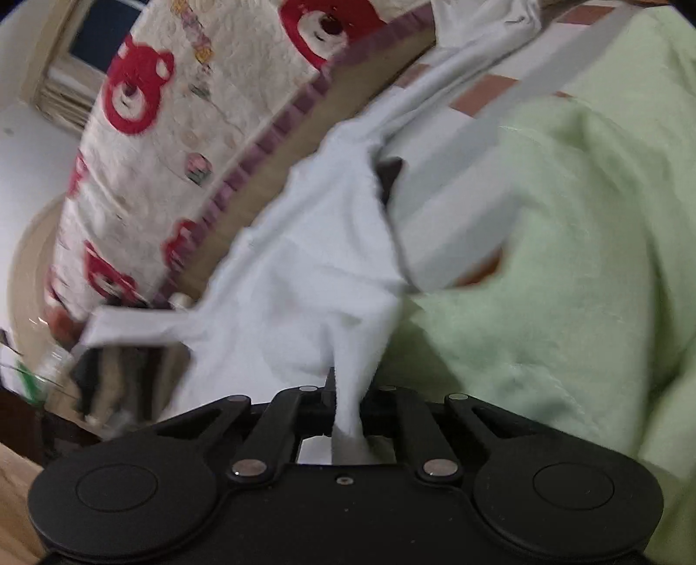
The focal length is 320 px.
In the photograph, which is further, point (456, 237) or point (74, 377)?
point (74, 377)

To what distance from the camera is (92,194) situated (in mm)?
655

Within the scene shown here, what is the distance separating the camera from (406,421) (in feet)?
0.25

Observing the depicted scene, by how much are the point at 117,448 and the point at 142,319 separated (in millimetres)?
677

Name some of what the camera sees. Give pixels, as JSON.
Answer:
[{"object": "fuzzy pale-green blanket", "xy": [566, 261]}]

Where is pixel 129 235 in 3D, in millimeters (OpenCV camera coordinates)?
(-582, -175, 732)

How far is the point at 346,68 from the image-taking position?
512 millimetres

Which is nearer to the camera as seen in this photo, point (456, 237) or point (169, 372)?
point (456, 237)

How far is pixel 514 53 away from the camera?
255 mm

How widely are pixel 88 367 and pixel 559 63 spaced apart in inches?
34.95

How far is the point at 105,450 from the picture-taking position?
5.2cm

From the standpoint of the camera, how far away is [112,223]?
705 mm

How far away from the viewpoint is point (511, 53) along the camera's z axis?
0.26 meters

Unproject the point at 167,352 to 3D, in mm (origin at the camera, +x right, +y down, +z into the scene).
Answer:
(-436, 130, 714)

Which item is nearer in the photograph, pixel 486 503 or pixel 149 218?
pixel 486 503

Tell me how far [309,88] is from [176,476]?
662mm

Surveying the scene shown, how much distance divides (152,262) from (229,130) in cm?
44.3

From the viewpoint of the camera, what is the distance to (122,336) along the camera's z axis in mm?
558
